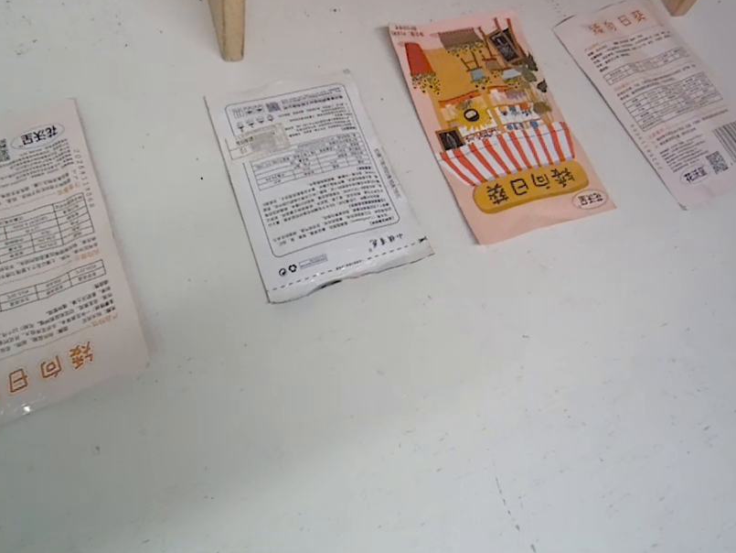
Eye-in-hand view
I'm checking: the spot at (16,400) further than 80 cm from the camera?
no
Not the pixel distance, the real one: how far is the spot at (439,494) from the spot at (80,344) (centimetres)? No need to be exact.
20 cm
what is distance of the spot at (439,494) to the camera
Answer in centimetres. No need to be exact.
33 cm
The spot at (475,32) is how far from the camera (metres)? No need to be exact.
0.47 m
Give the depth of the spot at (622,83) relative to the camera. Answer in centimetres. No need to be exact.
48 cm
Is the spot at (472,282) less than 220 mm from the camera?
no
